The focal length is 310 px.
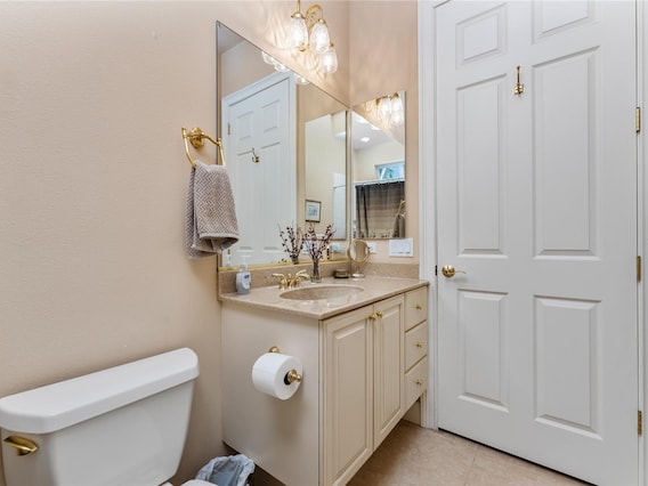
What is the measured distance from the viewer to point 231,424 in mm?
1275

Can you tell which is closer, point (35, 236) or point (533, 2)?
point (35, 236)

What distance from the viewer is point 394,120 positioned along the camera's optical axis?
195 cm

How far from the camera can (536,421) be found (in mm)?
1444

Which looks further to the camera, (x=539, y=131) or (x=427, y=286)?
(x=427, y=286)

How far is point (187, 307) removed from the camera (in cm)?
120

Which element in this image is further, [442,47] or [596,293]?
[442,47]

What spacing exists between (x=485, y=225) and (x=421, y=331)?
0.66 meters

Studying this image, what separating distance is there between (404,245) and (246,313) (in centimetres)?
108

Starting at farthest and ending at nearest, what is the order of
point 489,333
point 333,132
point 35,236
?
point 333,132 → point 489,333 → point 35,236

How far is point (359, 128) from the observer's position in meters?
2.13

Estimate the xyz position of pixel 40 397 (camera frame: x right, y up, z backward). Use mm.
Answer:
(-712, -388, -776)

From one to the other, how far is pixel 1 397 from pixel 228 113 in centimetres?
120

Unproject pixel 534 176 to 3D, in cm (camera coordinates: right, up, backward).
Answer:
(100, 32, -145)

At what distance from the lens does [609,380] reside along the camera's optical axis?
1.28 metres

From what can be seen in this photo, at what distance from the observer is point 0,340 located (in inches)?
31.5

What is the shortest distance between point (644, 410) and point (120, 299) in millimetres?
2031

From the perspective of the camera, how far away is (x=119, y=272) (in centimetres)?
101

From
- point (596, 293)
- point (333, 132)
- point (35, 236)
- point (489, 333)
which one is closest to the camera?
point (35, 236)

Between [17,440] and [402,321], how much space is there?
1.33 meters

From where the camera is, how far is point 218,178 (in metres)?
1.20

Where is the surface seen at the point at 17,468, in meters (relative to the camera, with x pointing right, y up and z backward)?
(-0.74, -0.54, -0.75)

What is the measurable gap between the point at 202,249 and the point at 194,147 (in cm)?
42
